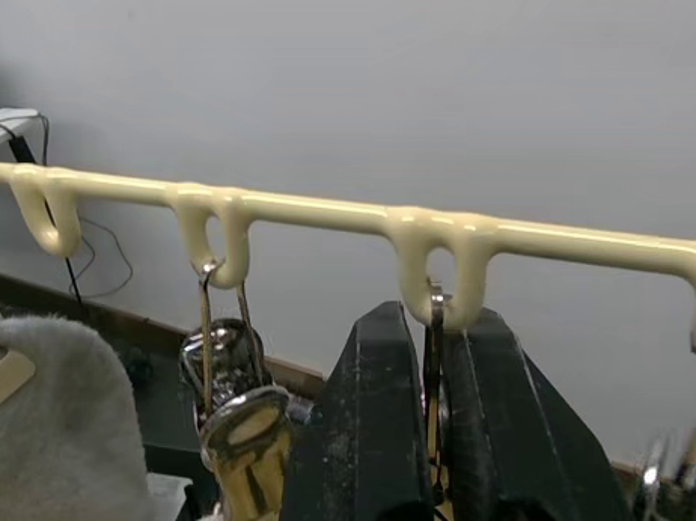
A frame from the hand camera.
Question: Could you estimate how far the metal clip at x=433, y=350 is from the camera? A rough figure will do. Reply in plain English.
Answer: Maybe 3 inches.

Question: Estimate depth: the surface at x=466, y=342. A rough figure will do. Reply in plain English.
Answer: It's 3 inches away.

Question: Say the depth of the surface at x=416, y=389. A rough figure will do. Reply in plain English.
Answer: I'd say 3 inches.

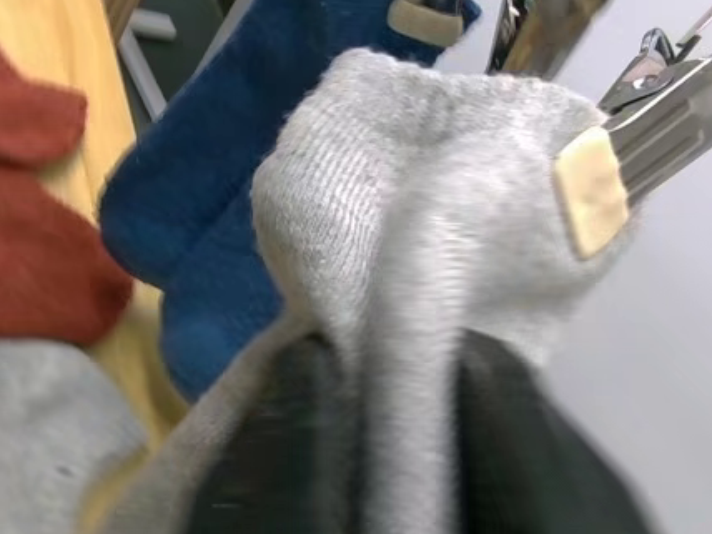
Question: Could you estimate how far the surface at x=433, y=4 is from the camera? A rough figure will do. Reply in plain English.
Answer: Maybe 6 inches.

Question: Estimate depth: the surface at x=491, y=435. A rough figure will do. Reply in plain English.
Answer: It's 3 inches away.

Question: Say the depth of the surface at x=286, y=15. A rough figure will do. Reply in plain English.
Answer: I'd say 7 inches.

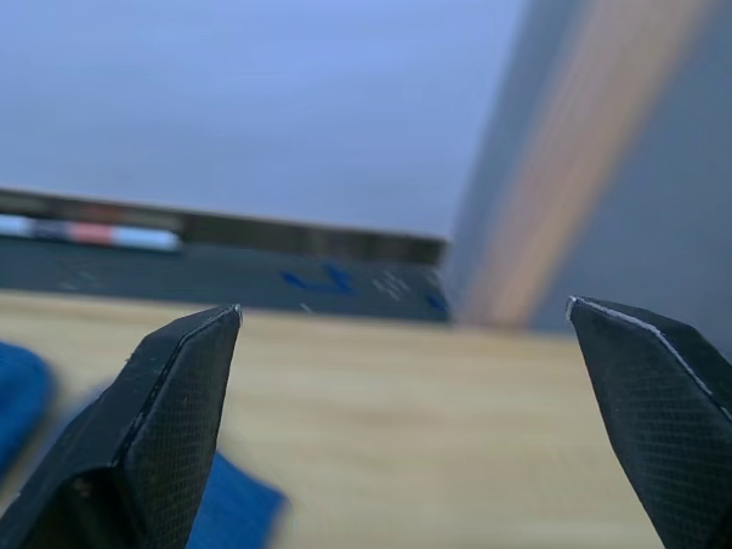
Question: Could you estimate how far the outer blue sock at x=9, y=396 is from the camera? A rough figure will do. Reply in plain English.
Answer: Maybe 8 inches.

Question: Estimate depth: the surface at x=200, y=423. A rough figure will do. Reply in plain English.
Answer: It's 3 inches away.

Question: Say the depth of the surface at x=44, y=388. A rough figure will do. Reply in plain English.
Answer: I'd say 8 inches.

